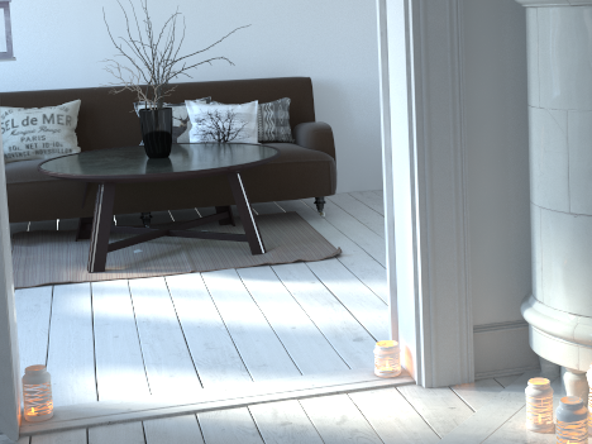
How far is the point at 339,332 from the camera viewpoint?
450cm

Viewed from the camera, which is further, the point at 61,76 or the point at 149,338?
the point at 61,76

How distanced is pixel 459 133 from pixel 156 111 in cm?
279

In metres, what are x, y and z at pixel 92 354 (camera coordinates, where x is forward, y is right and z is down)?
(4.41, -0.77, 0.50)

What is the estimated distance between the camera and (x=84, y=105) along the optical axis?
7.12m

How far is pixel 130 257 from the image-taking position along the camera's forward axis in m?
6.09

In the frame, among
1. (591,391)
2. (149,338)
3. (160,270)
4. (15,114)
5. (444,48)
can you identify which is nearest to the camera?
(591,391)

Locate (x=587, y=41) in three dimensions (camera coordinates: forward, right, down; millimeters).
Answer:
(3213, 856, -530)

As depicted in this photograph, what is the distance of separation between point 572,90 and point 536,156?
0.92 ft

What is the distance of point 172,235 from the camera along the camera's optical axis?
6.27 meters

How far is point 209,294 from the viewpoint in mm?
5233

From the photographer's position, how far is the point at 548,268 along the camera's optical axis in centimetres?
349

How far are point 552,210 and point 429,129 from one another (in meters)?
0.49

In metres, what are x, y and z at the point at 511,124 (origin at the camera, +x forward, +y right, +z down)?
(3.74, 0.73, -0.33)

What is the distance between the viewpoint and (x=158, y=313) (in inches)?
195

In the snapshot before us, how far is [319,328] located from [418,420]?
1125 millimetres

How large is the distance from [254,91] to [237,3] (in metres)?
0.63

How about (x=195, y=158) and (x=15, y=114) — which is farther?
(x=15, y=114)

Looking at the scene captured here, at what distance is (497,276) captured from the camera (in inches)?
151

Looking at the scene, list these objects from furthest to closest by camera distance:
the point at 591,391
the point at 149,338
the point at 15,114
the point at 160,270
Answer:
the point at 15,114 > the point at 160,270 > the point at 149,338 > the point at 591,391

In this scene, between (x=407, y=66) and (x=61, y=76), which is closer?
(x=407, y=66)

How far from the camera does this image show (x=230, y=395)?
3813 millimetres

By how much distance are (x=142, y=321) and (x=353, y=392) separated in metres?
1.33
